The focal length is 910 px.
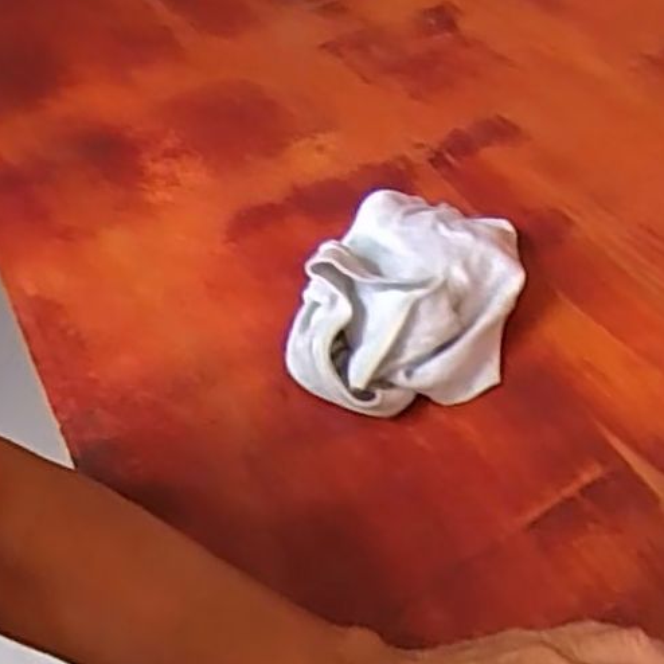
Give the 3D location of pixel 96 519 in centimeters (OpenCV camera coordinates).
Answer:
(-9.2, 7.4, 38.9)

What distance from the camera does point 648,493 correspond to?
42.6 cm

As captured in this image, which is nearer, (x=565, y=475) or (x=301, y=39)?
(x=565, y=475)

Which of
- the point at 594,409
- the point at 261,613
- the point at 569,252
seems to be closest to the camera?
the point at 261,613

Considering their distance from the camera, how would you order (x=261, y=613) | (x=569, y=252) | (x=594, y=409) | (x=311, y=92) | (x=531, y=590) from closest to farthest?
(x=261, y=613)
(x=531, y=590)
(x=594, y=409)
(x=569, y=252)
(x=311, y=92)

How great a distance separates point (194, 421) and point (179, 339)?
59 mm

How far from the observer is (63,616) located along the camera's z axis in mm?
388

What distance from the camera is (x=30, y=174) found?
0.624 meters

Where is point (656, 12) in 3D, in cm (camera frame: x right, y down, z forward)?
(25.5, -25.2, 67.1)

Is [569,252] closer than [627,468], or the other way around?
[627,468]

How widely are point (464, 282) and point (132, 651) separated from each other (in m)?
0.230

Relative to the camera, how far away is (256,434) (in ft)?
1.558

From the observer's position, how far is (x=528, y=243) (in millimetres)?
539

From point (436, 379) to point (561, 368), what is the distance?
0.228 ft

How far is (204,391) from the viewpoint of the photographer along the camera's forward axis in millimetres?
499

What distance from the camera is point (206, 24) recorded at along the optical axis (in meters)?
0.725

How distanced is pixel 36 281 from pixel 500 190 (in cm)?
28.7

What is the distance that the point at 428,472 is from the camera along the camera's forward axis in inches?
17.73

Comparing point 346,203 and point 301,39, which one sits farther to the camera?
point 301,39

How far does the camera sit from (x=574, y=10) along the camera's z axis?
2.264 ft

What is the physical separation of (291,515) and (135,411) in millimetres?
107

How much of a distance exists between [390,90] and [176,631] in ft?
1.360

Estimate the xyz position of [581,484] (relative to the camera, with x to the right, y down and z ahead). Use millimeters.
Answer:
(121, 73, 434)
